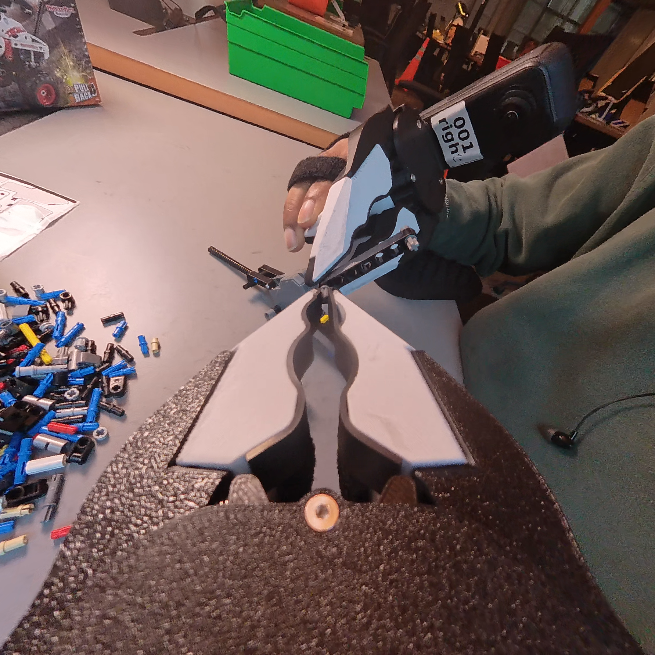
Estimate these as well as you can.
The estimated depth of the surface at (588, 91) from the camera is 3.141 m.
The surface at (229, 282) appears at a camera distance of 0.307 m.
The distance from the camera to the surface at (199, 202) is 0.375 m.
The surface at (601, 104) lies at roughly 2.793 m from the camera.
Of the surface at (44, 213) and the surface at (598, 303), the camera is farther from the surface at (44, 213).
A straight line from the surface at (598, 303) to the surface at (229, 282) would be 0.335 m long.
